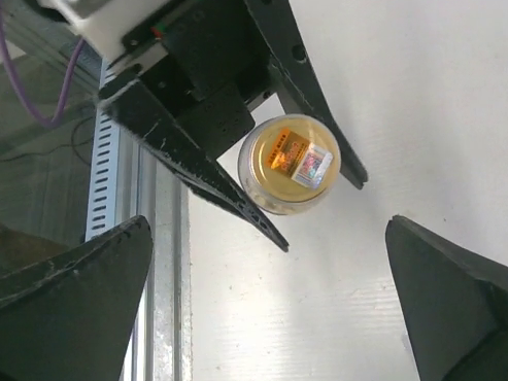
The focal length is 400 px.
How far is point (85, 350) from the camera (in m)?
0.096
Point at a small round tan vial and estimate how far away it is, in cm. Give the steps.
Pixel: (289, 163)
Edges: (249, 195), (329, 131)
Apparent size = √((329 − 249)² + (195 − 131)²) = 102 px
True size ≈ 4.6 cm
Distance from the camera = focal length × true size ÷ apparent size = 400 × 4.6 ÷ 102 = 18.0 cm
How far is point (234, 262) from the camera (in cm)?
36.3
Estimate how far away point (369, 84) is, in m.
0.379
